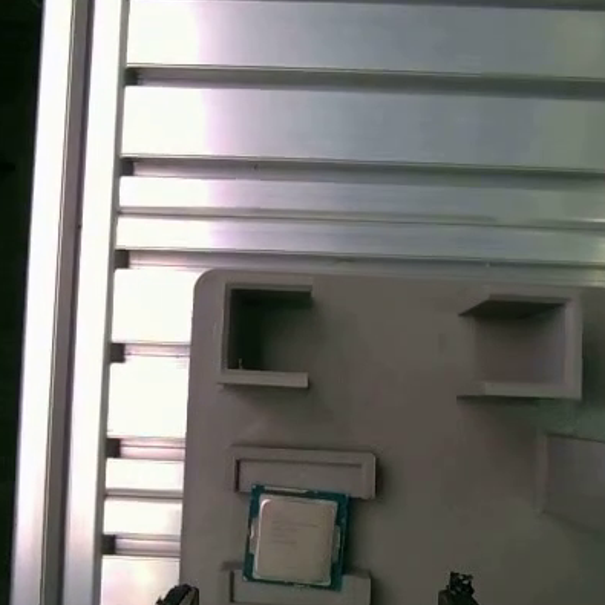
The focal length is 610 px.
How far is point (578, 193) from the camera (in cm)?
25.7
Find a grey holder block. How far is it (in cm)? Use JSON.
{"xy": [337, 472], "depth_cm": 23.6}
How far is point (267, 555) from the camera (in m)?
0.23
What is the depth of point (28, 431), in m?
0.26
